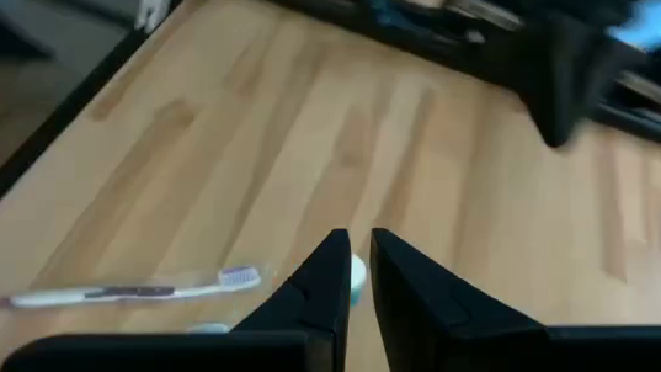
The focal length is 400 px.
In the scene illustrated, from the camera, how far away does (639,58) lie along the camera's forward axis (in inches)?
9.33

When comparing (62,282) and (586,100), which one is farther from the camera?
(62,282)

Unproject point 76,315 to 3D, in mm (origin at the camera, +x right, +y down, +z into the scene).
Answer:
(-182, 93, 286)

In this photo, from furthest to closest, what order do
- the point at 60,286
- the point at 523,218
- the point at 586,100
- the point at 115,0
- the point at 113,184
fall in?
the point at 115,0 > the point at 523,218 > the point at 113,184 > the point at 60,286 > the point at 586,100

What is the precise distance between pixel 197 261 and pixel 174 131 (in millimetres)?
132

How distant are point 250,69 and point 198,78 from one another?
0.055 meters

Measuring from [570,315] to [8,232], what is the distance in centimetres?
46.6

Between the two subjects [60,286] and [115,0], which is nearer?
[60,286]

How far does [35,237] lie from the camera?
12.13 inches

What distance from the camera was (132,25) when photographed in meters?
0.434

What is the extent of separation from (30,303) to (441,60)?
459mm

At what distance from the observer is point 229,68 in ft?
1.397

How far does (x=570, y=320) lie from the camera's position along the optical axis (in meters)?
0.346

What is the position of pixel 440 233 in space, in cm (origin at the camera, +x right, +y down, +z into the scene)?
(10.0, 4.3, 36.8)

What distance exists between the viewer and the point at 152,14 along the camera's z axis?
43.6cm

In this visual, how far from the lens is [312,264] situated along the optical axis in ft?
0.272

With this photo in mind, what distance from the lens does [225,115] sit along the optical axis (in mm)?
395

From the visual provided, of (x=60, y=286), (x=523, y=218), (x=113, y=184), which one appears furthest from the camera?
(x=523, y=218)

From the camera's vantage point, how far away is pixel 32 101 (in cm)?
36.8

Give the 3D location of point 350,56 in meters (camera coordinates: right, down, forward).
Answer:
(0.023, -0.151, 0.463)

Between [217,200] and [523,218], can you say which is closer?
[217,200]

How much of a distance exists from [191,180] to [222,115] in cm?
7.8

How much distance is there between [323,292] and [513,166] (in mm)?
404
